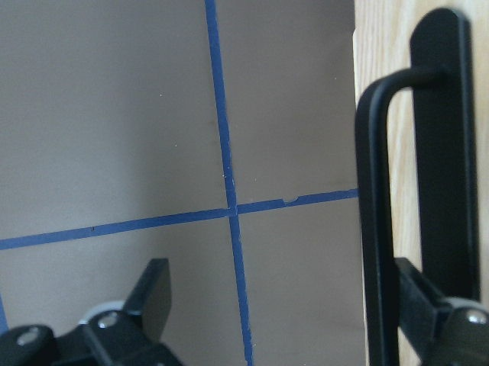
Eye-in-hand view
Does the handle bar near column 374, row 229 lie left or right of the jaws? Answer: Pretty sure it's right.
